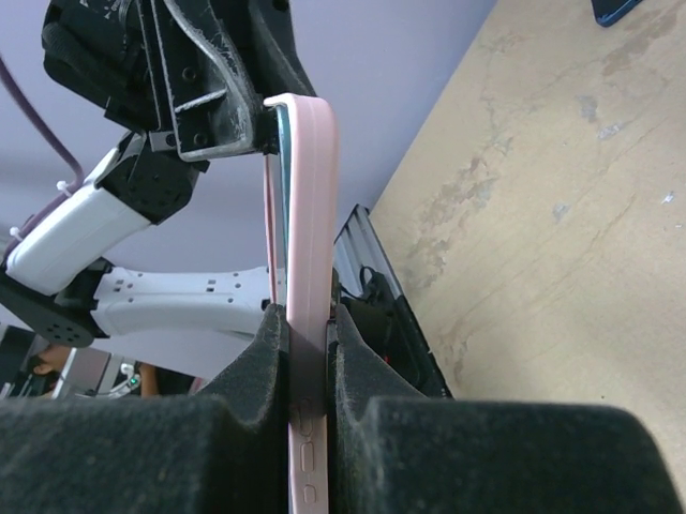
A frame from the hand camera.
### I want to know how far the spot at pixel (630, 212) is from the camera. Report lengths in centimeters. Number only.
33.1

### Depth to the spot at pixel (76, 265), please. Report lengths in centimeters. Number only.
42.3

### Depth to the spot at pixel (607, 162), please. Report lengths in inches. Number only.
14.3

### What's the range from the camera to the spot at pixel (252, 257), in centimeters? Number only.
79.8

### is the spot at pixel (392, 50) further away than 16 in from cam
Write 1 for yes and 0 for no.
1

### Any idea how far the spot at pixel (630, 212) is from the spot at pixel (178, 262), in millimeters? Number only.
665

